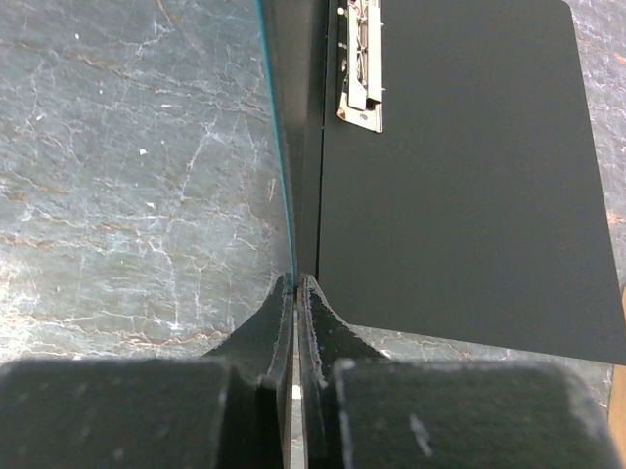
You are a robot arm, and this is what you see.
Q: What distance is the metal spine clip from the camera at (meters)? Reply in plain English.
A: I'd estimate 0.247 m.
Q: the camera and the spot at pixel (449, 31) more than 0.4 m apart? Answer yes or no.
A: No
